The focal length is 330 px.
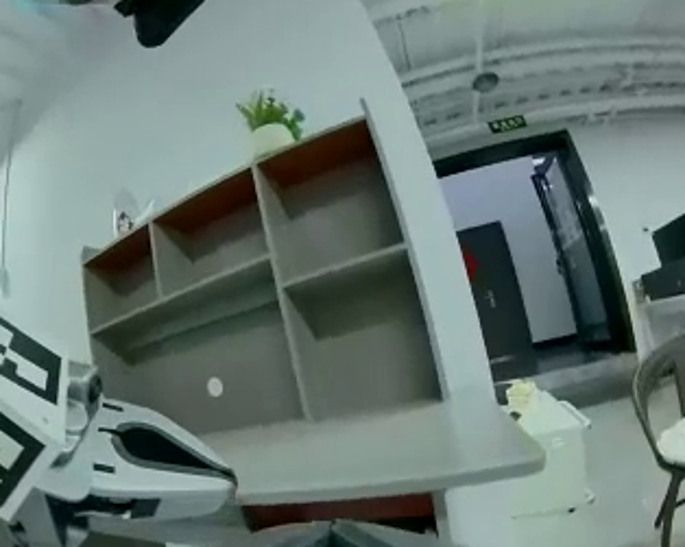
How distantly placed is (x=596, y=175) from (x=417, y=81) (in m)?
1.887

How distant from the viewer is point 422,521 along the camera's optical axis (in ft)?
0.820

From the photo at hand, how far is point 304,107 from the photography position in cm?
83.2

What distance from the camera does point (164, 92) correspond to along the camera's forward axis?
3.316 ft

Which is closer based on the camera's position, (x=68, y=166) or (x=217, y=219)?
(x=217, y=219)

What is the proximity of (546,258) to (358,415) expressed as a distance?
153.33 inches

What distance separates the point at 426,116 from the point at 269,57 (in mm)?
2261

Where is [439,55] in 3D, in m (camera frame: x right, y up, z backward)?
(0.666, 1.551, -2.198)

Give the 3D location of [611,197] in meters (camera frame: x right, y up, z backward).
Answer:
(2.451, 0.823, -2.656)

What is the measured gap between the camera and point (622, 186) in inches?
103.69

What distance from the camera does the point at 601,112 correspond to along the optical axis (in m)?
2.677

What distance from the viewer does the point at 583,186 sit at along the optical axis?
9.186 feet

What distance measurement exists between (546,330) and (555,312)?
229mm

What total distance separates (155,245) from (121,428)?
0.666 m

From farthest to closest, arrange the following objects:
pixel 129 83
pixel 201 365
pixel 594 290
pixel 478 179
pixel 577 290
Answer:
pixel 478 179 > pixel 577 290 > pixel 594 290 > pixel 129 83 > pixel 201 365

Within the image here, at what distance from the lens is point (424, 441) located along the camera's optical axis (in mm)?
303

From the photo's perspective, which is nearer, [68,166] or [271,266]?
[271,266]

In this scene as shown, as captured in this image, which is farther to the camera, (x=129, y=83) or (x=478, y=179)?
(x=478, y=179)

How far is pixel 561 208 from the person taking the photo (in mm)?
3175

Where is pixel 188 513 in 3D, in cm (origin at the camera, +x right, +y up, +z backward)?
(-10.8, -16.0, -17.5)

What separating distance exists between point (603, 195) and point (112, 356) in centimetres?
371.4

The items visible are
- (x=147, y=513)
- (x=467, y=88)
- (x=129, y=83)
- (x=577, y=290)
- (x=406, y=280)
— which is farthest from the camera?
(x=577, y=290)

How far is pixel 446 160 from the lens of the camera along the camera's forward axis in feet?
10.726
